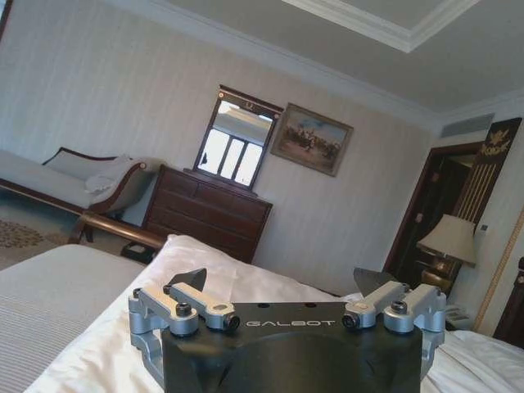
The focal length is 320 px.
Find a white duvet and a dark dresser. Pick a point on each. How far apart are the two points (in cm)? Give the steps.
White duvet: at (101, 362), depth: about 63.8 cm
Dark dresser: at (226, 217), depth: about 322.8 cm
Difference across the image: about 16.6 cm
Depth difference = 322.8 - 63.8 = 259.0 cm
Distance = sqrt(difference across the image^2 + depth difference^2) = sqrt(16.6^2 + 259.0^2) = 259.5 cm
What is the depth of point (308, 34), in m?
2.997
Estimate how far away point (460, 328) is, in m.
2.126
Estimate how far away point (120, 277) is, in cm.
143.0
